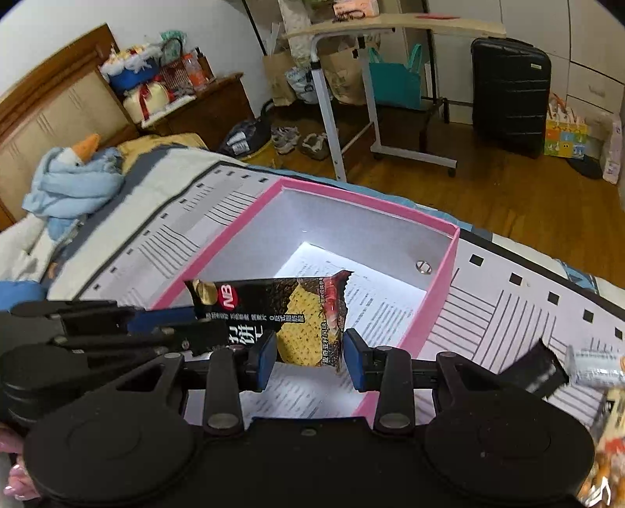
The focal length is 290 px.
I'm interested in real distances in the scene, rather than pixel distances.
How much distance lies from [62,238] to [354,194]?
2.807 feet

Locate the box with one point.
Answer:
(426,309)

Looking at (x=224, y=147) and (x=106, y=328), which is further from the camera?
(x=224, y=147)

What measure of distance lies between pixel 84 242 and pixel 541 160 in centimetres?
181.5

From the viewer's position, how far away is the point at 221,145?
3.427 ft

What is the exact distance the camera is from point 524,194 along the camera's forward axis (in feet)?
2.921

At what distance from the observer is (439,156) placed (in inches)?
40.52

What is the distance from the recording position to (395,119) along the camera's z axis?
3.879ft

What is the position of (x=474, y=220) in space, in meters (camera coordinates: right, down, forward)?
(0.580, -0.178, 0.887)

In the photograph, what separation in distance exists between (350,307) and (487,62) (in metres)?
1.215

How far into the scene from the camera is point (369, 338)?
0.293m

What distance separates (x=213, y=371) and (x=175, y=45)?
1.452m

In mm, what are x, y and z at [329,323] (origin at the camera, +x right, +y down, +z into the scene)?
(12, 27, 151)

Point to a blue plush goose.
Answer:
(74, 176)

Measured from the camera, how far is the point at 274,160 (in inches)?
44.96

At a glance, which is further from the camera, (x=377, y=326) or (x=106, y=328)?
(x=377, y=326)

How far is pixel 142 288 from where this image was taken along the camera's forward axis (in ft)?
1.418

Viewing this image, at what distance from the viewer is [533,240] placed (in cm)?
77.2

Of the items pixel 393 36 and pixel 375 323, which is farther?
pixel 393 36
